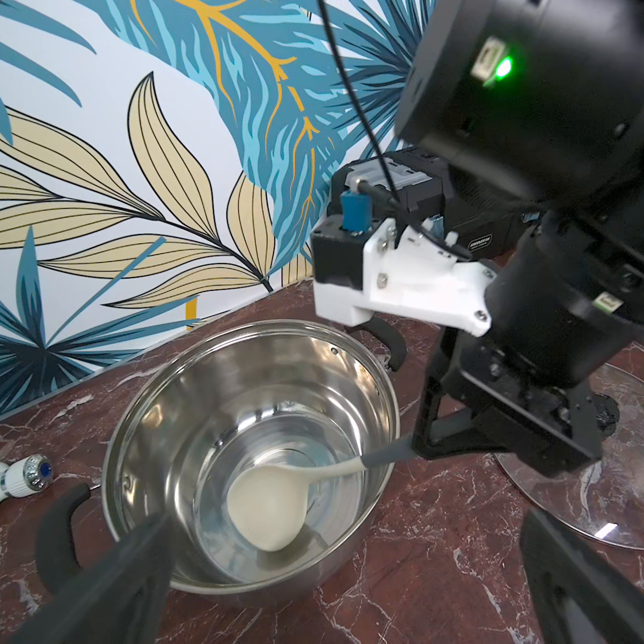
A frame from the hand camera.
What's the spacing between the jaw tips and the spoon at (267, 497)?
28 cm.
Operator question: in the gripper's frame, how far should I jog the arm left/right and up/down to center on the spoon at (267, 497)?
Left: 8 cm; down: 21 cm.
